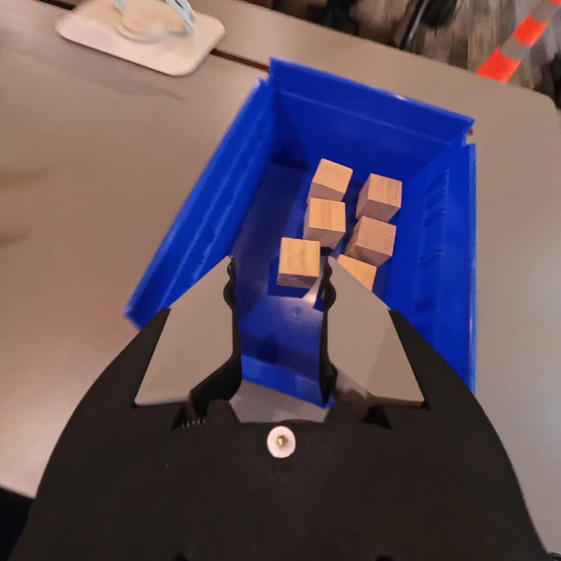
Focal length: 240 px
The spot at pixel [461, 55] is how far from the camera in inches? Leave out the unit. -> 74.1
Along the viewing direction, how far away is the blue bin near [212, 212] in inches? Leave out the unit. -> 8.0
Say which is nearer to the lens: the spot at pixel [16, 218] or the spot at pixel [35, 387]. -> spot at pixel [35, 387]
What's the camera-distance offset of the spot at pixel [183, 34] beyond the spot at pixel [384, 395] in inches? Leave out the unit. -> 13.1
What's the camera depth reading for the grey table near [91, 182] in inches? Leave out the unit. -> 11.3
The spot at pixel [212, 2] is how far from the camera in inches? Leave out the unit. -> 17.5
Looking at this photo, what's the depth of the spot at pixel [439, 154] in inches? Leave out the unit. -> 10.4
